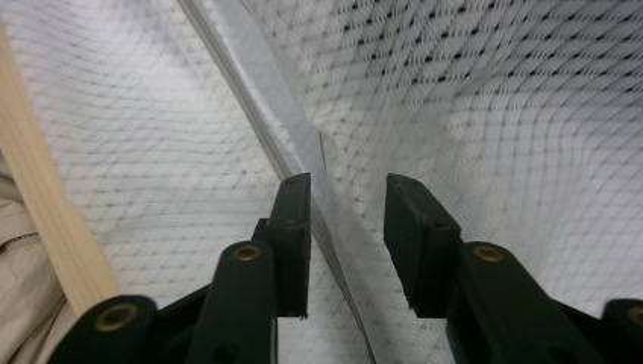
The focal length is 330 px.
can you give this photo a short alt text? a dark two-fingered gripper held open over a crumpled mesh item with a pale strip running along it.
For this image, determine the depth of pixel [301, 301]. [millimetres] 78
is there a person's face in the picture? no, there's no face in view.
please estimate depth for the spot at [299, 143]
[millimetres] 144
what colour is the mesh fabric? the mesh fabric is white.
